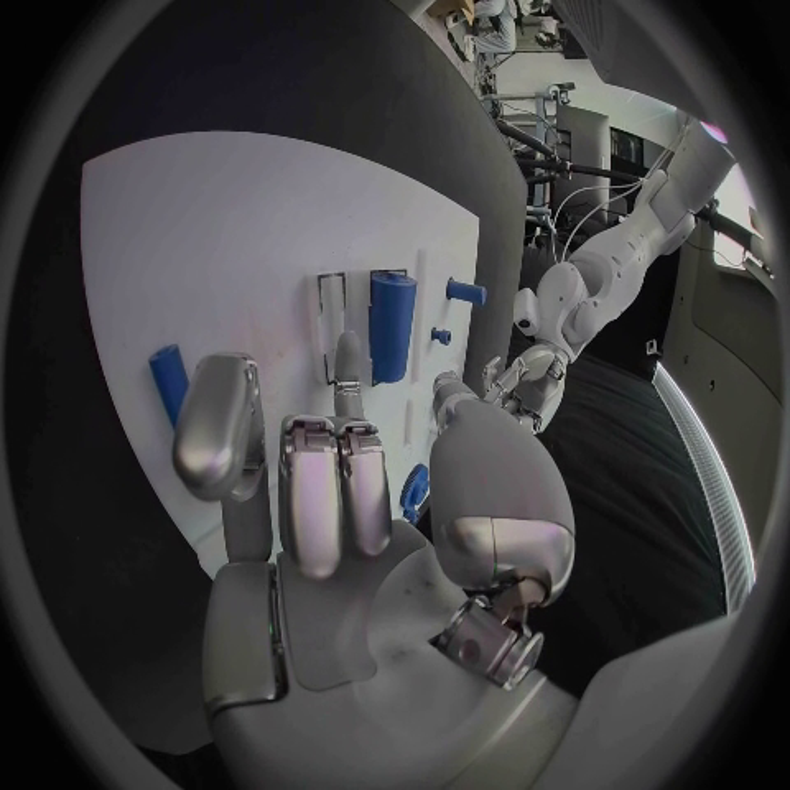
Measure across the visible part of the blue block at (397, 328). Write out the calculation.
Real size ~ 3.0 cm
Endpoints: (370, 327), (413, 329)
Size in the image = sqrt((413 - 370)**2 + (329 - 327)**2) = 43 px
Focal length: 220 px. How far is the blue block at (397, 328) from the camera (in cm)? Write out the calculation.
Distance = focal length * real size / size in the image = 220 * 3.0 / 43 = 15.3 cm
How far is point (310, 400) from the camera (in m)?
0.143
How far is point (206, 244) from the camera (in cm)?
7.1
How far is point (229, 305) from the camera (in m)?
0.089
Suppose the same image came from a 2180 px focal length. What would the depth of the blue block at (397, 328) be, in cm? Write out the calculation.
Distance = focal length * real size / size in the image = 2180 * 3.0 / 43 = 152.1 cm
